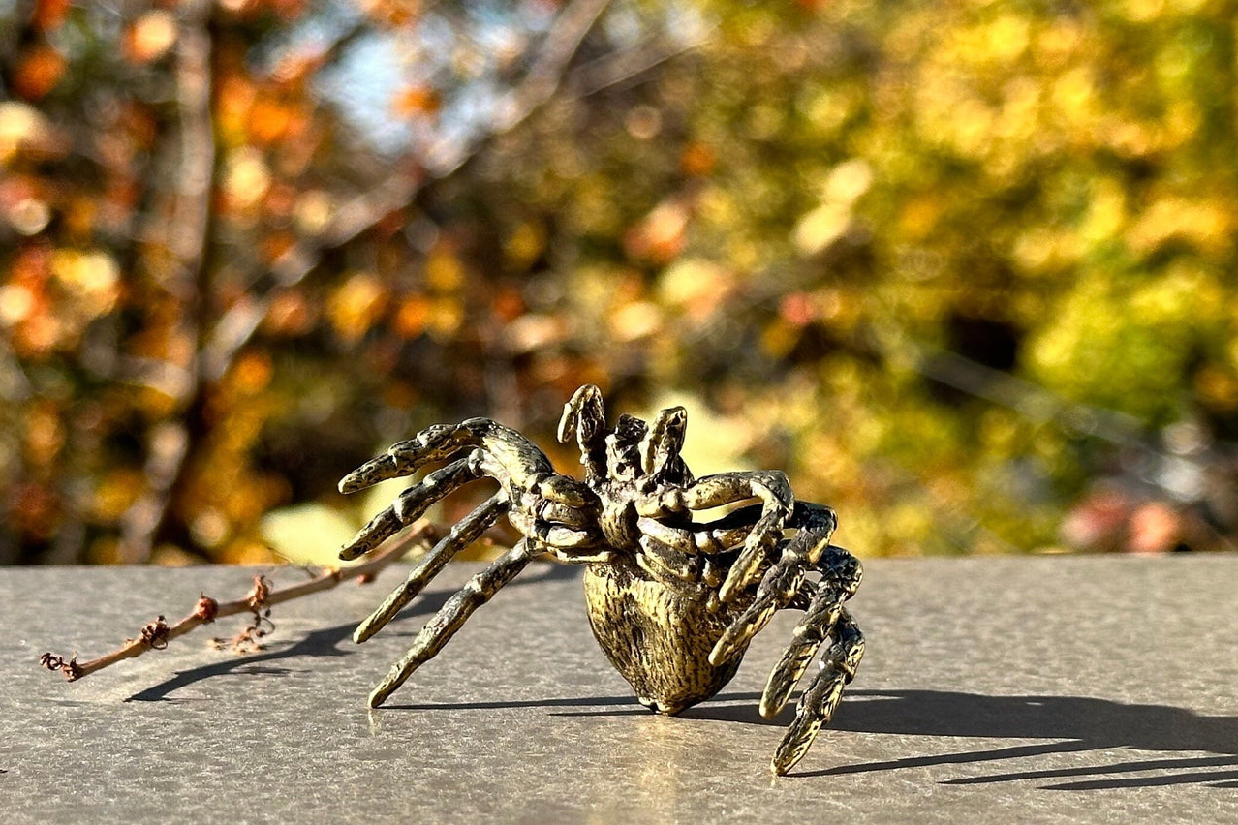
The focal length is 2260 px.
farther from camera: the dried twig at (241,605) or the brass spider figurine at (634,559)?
It's the dried twig.
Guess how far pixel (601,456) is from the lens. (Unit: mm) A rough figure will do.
The depth is 181 mm.
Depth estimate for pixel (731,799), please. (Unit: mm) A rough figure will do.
Maybe 167 mm.
